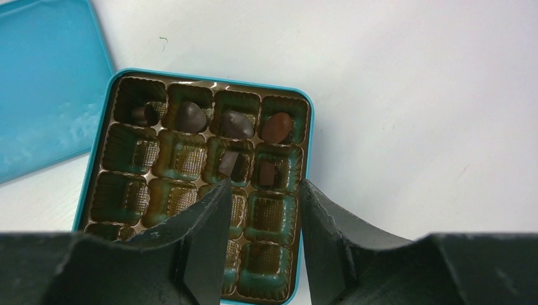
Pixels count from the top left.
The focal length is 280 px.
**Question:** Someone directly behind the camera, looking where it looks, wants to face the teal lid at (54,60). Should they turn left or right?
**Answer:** left

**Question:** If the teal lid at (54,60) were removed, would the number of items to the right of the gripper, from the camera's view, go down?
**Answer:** no

